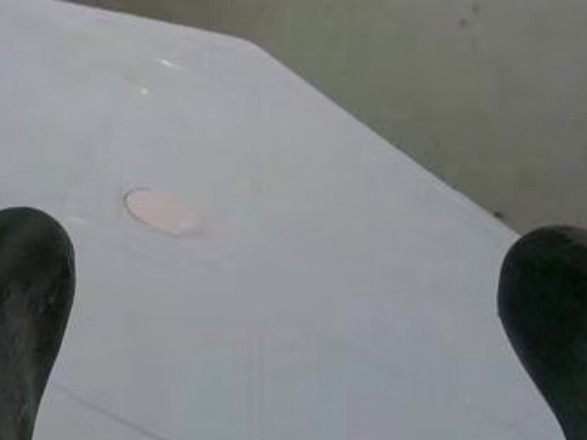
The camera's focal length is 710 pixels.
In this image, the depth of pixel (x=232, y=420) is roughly 31.2 centimeters.
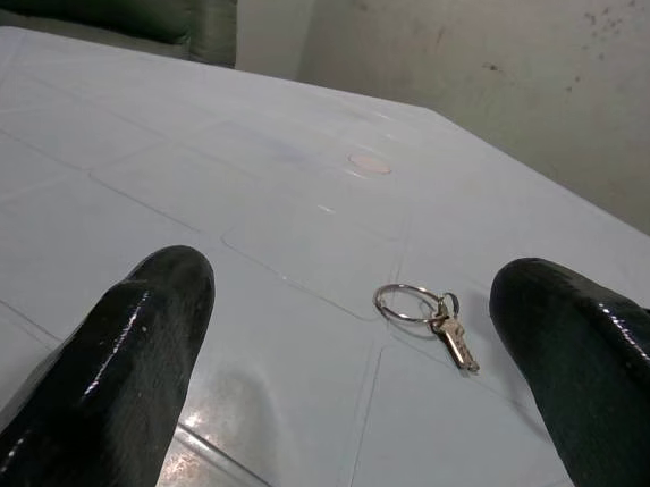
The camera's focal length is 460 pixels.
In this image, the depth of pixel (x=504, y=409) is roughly 22.9 centimeters.
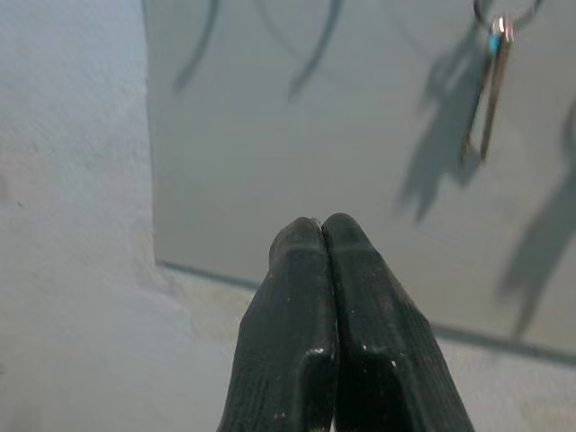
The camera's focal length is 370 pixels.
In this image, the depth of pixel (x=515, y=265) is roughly 16.9 centimeters.
